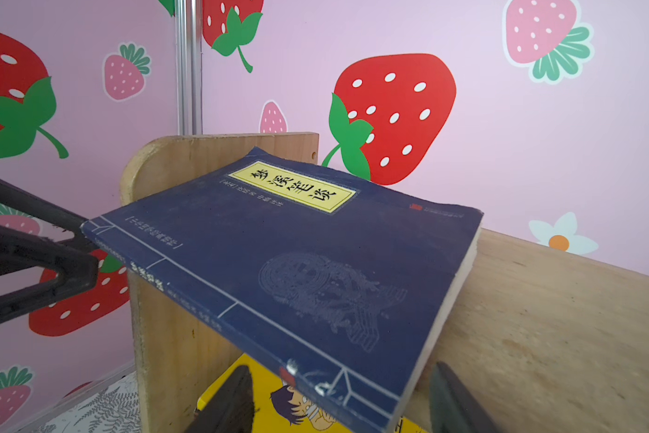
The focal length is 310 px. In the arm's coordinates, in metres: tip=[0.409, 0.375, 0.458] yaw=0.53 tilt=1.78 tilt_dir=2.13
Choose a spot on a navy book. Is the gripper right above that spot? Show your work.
Navy book: at (319, 266)
Going straight down, the gripper lands at: (337, 384)
Offset right in the image ≈ -0.009 m
Offset up in the image ≈ 0.049 m
Image right, in the arm's axes = (cos(yaw), sin(yaw)) = (cos(0.53), sin(0.53)) = (0.863, 0.506)
Image up, in the arm's axes = (-sin(yaw), cos(yaw)) = (-0.506, 0.863)
Move = offset right · image right + offset up · image up = -0.009 · (0.863, 0.506) + 0.049 · (-0.506, 0.863) = (-0.033, 0.038) m
New position = tip + move = (0.409, 0.375) + (-0.033, 0.038) = (0.376, 0.413) m
Length of the move = √((-0.033)² + 0.038²) = 0.050 m
Lined up (within 0.02 m)? 0.050 ≥ 0.02, so no
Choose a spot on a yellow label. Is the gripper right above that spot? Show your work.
Yellow label: at (301, 189)
Going straight down, the gripper lands at: (337, 384)
Offset right in the image ≈ -0.028 m
Offset up in the image ≈ 0.126 m
Image right, in the arm's axes = (cos(yaw), sin(yaw)) = (cos(0.53), sin(0.53)) = (0.863, 0.506)
Image up, in the arm's axes = (-sin(yaw), cos(yaw)) = (-0.506, 0.863)
Move = offset right · image right + offset up · image up = -0.028 · (0.863, 0.506) + 0.126 · (-0.506, 0.863) = (-0.088, 0.095) m
New position = tip + move = (0.409, 0.375) + (-0.088, 0.095) = (0.321, 0.470) m
Length of the move = √((-0.088)² + 0.095²) = 0.129 m
Lined up (within 0.02 m)? 0.129 ≥ 0.02, so no
